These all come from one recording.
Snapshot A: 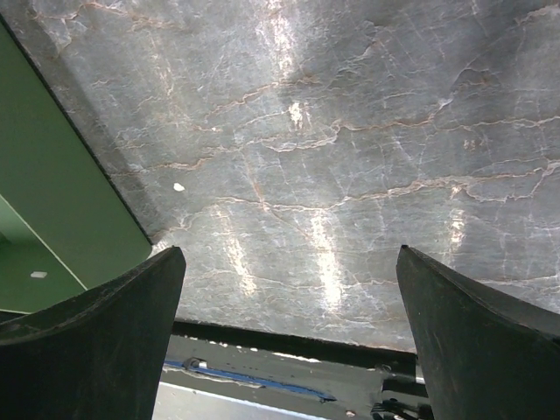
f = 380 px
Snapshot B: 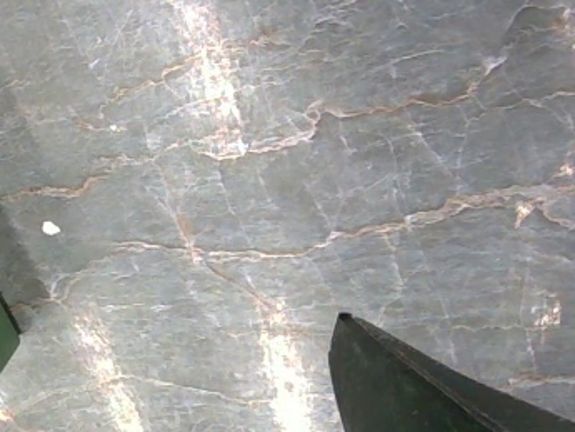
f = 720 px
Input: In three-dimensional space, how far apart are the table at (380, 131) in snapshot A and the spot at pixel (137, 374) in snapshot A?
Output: about 0.13 meters
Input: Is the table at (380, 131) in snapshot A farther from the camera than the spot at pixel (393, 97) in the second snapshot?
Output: no
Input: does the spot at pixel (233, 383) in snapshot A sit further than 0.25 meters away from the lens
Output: yes
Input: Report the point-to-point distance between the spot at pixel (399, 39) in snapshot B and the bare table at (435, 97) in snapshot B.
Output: about 0.02 meters
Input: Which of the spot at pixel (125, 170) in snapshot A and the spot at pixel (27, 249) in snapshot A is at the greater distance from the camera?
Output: the spot at pixel (27, 249) in snapshot A
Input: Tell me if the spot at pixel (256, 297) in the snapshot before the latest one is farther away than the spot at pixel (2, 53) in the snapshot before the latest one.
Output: yes
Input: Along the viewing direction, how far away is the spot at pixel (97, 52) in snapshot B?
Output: about 0.22 meters
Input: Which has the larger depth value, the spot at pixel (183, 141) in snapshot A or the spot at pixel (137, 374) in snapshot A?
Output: the spot at pixel (183, 141) in snapshot A
